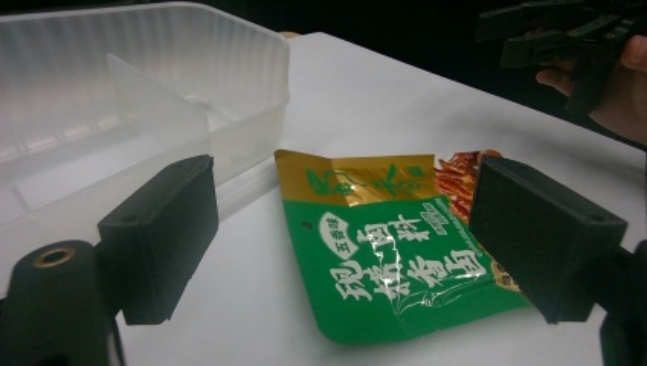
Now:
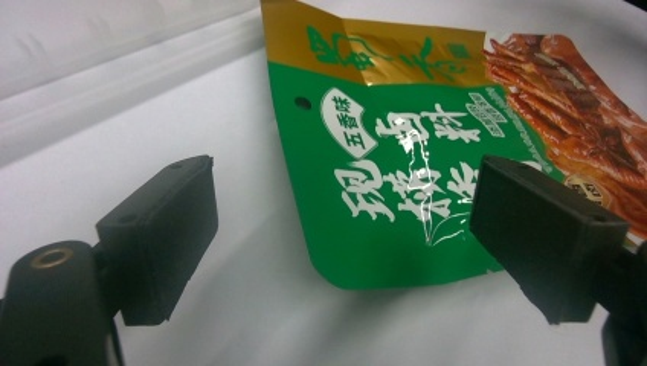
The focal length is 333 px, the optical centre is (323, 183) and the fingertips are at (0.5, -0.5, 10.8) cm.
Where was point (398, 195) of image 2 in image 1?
[374, 282]
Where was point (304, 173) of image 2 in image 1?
[310, 273]
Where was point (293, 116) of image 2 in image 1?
[301, 234]
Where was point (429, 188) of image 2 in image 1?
[395, 275]
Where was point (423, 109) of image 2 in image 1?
[390, 219]
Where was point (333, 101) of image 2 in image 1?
[327, 221]
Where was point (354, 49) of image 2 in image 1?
[340, 180]
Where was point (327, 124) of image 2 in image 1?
[323, 238]
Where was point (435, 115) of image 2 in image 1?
[398, 223]
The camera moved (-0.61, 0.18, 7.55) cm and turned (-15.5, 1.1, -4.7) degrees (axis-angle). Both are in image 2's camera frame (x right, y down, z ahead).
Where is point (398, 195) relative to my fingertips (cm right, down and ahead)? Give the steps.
Same point in image 1: (374, 282)
Lens distortion: small
Without the rotation = (374, 282) rotated by (15.5, -1.1, 4.7) degrees = (361, 192)
Disparity in x = 361 - 398 = -37 px
Pixels from centre = 361 - 323 = 38 px
Depth = (focal length * move right - pixels from centre * move ahead) / disparity = (333 * (-0.61) - 38 * 7.55) / (-37) = (-203.13 - 286.9) / (-37) = -490.03 / (-37) = 13.2 cm
Right of the camera = (x - centre x) * depth / focal length = (398 - 323) * 13.2 / 333 = 3.0 cm
Down from the camera = (y - centre y) * depth / focal length = (195 - 183) * 13.2 / 333 = 0.5 cm
Offset = (right, down, depth) - fingertips = (3.0, 0.5, 13.2) - (0.5, -0.5, 10.8) = (2.5, 1.0, 2.4) cm
Would the fingertips close on that exact spot? no
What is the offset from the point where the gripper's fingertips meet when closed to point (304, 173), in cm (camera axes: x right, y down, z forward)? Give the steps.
Same point in image 1: (310, 273)
Lens distortion: small
Without the rotation = (310, 273) rotated by (15.5, -1.1, 4.7) degrees = (301, 179)
Disparity in y = 179 - 173 = 6 px, too small to triangulate
Depth ~ 11.8 cm
Right of the camera = (x - centre x) * depth / focal length = (304 - 323) * 11.8 / 333 = -0.7 cm
Down from the camera = (y - centre y) * depth / focal length = (173 - 183) * 11.8 / 333 = -0.4 cm
Offset = (right, down, depth) - fingertips = (-0.7, -0.4, 11.8) - (0.5, -0.5, 10.8) = (-1.2, 0.1, 1.0) cm
Would the fingertips close on that exact spot? maybe
